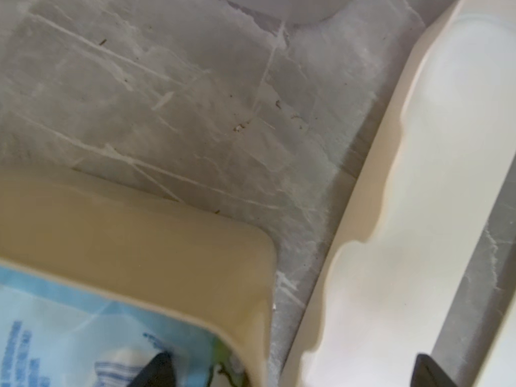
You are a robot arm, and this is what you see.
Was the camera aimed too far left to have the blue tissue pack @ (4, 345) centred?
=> No
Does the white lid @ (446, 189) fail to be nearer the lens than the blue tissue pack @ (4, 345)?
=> Yes
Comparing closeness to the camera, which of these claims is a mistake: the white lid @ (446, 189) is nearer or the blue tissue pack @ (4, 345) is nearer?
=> The white lid is nearer
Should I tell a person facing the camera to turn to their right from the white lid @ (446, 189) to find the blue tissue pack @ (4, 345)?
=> Yes
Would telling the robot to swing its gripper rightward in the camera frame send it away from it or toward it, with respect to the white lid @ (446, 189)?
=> Toward it
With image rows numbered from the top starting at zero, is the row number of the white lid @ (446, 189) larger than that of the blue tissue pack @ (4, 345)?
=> No
